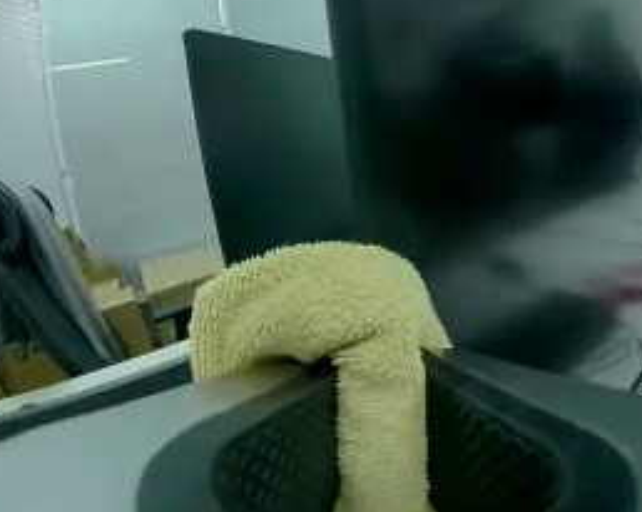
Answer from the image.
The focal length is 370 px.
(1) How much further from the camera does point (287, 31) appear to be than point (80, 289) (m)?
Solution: 1.603
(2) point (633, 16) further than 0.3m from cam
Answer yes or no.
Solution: no
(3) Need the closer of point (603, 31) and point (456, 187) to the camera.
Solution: point (456, 187)
